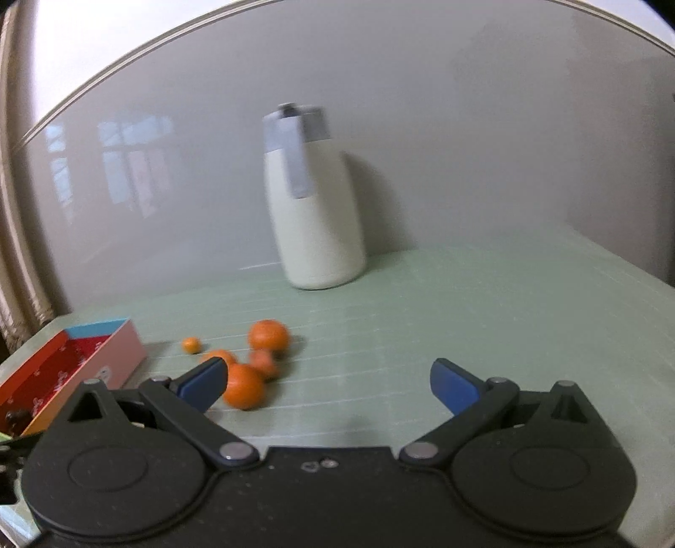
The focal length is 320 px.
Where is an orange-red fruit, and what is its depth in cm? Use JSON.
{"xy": [265, 334], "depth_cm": 30.5}
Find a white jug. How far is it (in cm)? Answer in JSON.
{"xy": [317, 244], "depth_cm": 43.5}
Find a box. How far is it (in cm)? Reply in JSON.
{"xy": [106, 350], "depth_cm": 29.1}
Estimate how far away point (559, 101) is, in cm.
42.4
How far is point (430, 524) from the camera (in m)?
0.037
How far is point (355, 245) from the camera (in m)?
0.461
